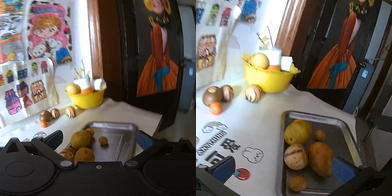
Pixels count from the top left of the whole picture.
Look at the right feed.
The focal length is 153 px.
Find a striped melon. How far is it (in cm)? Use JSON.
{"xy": [295, 156], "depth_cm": 26.7}
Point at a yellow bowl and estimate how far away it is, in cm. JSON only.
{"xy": [268, 79], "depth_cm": 47.6}
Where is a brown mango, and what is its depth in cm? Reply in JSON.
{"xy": [320, 158], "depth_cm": 27.1}
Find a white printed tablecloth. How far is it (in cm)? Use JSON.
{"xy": [251, 128], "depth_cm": 35.7}
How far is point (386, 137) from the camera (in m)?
1.17
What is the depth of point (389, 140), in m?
1.11
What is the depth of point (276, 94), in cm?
55.0
